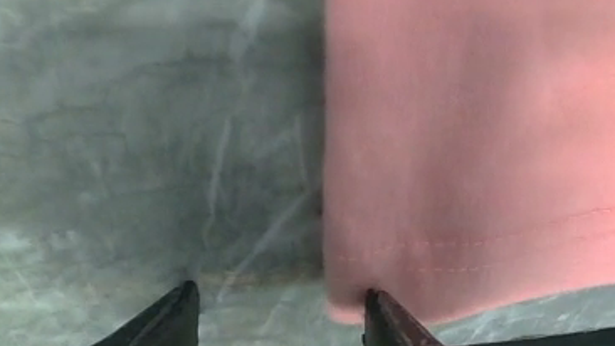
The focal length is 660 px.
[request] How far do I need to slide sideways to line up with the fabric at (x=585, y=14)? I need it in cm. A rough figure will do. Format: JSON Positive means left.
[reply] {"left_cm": -5}
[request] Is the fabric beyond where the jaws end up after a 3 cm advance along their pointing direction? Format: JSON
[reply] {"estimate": false}
